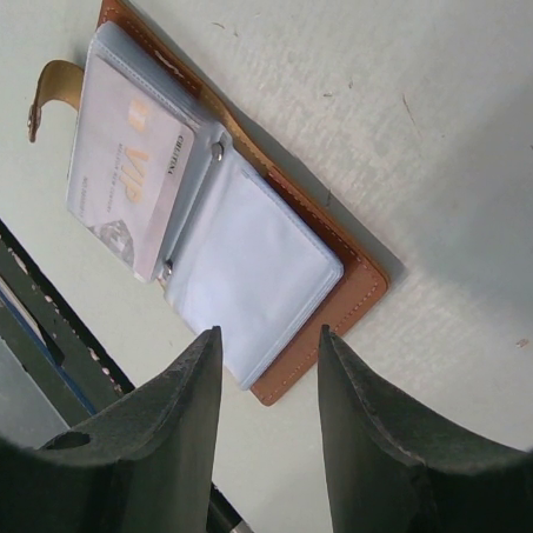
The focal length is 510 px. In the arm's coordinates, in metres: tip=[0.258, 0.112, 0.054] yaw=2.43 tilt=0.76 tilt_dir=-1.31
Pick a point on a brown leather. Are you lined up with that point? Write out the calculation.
Brown leather: at (364, 281)
Where the gripper would land, going straight down: (329, 295)
Gap right in the picture ≈ 0.009 m
Gap up in the picture ≈ 0.005 m
Picture right, in the arm's axes = (cos(yaw), sin(yaw)) = (cos(2.43), sin(2.43)) = (-0.757, 0.653)
Picture up, in the arm's axes = (-sin(yaw), cos(yaw)) = (-0.653, -0.757)
Move = gap right * picture right + gap up * picture up = 0.009 * (-0.757, 0.653) + 0.005 * (-0.653, -0.757) = (-0.010, 0.002) m
Target = tip + move = (0.258, 0.112) + (-0.010, 0.002) = (0.248, 0.114) m
Length of the move = sqrt((-0.010)^2 + 0.002^2) = 0.010 m
Lined up (within 0.02 m)? 0.010 < 0.02, so yes
